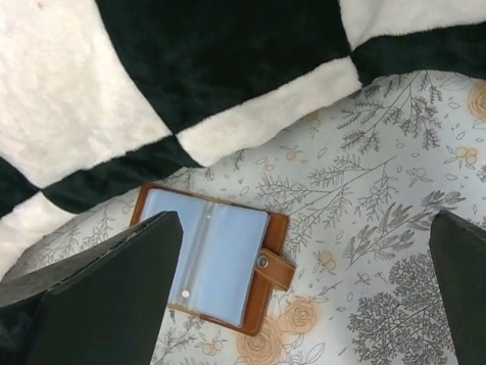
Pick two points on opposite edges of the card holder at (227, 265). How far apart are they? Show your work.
Real span ≈ 10.1 cm
Opposite edges: (196, 315), (223, 200)
Span in pixels = √((223 - 196)² + (315 - 200)²) = 118 px
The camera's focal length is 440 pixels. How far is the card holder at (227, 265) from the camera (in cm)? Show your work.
Distance from the camera = focal length · real span / span in pixels = 440 · 10.1 / 118 = 37.7 cm
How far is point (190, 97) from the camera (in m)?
0.32
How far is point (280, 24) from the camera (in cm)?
28.9
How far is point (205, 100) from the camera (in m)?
0.32
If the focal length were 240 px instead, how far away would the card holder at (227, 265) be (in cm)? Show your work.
Distance from the camera = focal length · real span / span in pixels = 240 · 10.1 / 118 = 20.5 cm
